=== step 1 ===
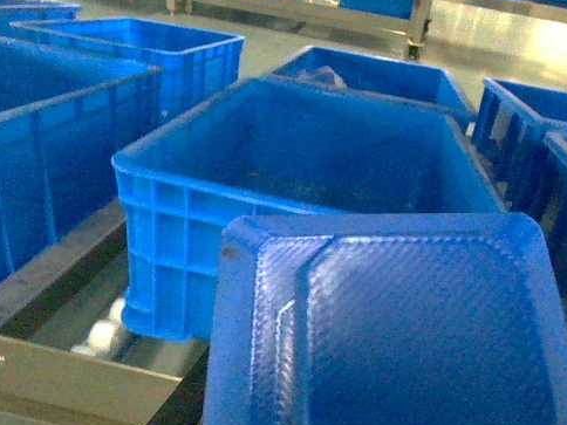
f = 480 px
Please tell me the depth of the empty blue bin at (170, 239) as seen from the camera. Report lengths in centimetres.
38.6 cm
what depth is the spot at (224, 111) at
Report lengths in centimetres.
62.6 cm
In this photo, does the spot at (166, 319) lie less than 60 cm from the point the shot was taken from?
yes
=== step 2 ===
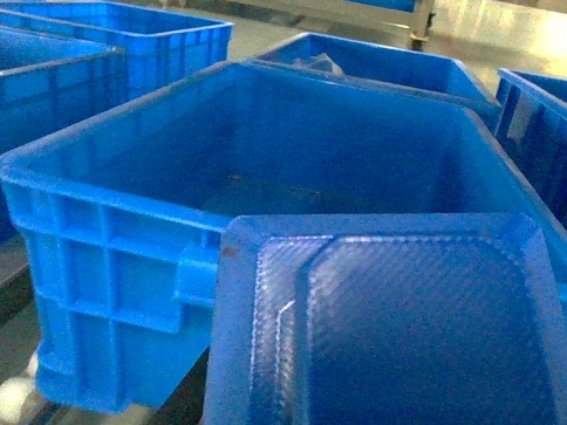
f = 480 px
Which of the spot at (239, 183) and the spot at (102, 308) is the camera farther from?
the spot at (239, 183)
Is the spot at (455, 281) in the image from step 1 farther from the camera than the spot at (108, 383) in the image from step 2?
no
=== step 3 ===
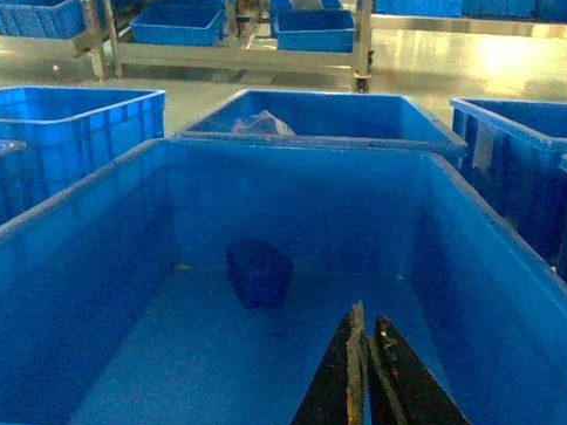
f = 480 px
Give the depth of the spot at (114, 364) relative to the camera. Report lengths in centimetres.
43.0 cm
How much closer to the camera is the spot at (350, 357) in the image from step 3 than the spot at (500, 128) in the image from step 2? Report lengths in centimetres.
84.3 cm
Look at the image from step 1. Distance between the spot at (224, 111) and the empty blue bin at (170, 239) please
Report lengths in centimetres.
28.5 cm
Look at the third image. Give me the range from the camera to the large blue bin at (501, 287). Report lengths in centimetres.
28.9 cm
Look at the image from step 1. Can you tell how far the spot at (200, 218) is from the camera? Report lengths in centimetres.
36.3 cm
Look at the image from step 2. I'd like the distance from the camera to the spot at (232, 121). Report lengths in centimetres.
64.2 cm
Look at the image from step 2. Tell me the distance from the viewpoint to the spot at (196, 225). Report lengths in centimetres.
22.7 cm
